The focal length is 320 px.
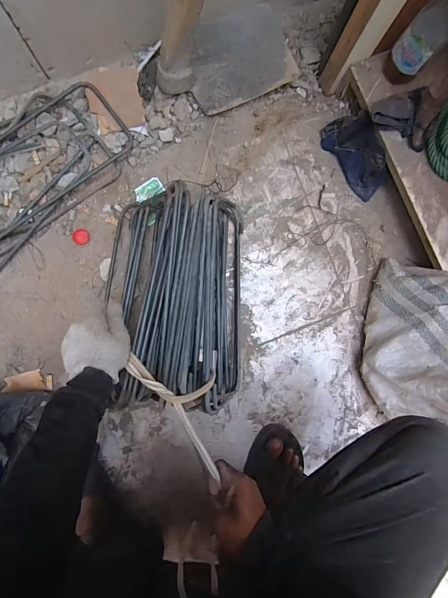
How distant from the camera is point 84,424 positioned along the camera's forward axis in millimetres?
381

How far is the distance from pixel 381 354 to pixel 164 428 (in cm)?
43.7

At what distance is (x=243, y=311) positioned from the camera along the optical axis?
64.9 centimetres

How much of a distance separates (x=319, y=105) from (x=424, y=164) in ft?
0.808

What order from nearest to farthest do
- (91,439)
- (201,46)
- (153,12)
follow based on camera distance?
(91,439) → (153,12) → (201,46)

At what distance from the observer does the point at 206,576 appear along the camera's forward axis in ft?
1.273

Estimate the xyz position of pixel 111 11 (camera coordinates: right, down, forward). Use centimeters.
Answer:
(-19.1, -48.6, 54.4)

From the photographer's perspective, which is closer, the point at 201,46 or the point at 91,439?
the point at 91,439

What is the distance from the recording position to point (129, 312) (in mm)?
580

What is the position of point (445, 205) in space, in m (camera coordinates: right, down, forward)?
(0.420, -0.176, 0.610)

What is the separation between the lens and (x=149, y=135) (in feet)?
2.072

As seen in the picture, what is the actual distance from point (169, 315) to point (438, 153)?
0.567 metres

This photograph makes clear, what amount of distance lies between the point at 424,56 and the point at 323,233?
323 mm

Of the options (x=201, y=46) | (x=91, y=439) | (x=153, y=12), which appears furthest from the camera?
(x=201, y=46)

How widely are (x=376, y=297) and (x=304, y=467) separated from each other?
36.6 cm

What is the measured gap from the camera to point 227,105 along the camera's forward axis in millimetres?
631

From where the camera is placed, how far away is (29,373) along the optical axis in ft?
2.027

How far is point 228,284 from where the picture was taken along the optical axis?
2.144 ft

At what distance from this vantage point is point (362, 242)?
67.1cm

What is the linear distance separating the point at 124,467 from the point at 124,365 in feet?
0.919

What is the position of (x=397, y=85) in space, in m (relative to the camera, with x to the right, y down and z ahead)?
(0.331, -0.406, 0.612)

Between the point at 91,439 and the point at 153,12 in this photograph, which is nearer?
the point at 91,439
